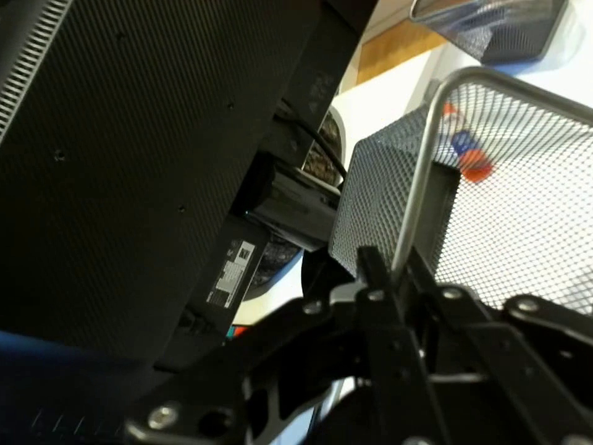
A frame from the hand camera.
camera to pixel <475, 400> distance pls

89 mm

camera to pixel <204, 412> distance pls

86 mm

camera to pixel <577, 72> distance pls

391 mm

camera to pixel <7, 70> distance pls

334 mm

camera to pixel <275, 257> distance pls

611 mm

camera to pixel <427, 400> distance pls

79 mm

